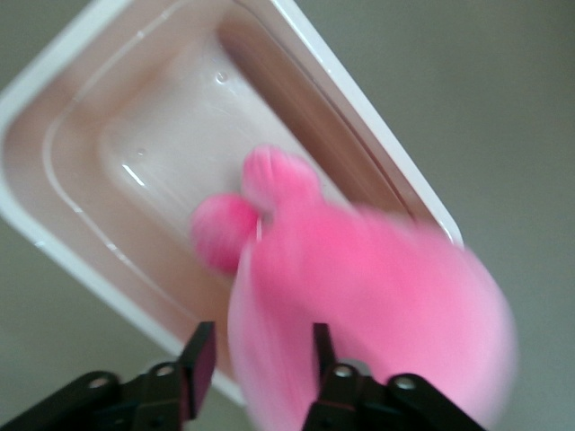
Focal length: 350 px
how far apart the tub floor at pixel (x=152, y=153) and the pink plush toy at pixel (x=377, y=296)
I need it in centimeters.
28 cm
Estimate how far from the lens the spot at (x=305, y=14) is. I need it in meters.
0.35 m
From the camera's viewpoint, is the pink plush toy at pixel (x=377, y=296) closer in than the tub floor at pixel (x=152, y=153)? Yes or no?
Yes
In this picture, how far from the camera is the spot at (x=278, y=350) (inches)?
7 in
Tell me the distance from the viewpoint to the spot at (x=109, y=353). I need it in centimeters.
42 cm
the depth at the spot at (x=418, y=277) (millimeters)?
193 mm
